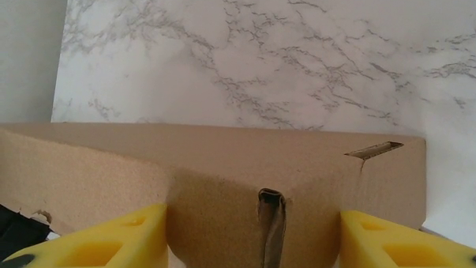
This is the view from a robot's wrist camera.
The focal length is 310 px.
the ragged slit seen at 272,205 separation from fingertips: 2.5 cm
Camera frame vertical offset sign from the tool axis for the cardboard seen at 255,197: up
